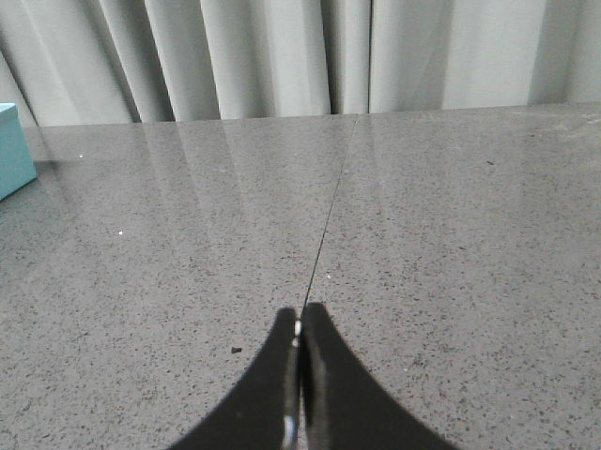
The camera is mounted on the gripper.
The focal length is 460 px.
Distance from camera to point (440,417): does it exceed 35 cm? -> Nope
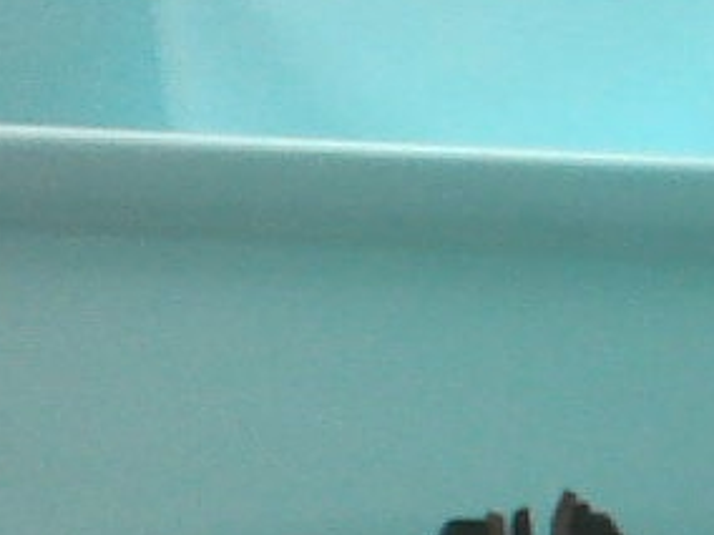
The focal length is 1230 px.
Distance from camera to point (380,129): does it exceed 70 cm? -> Nope
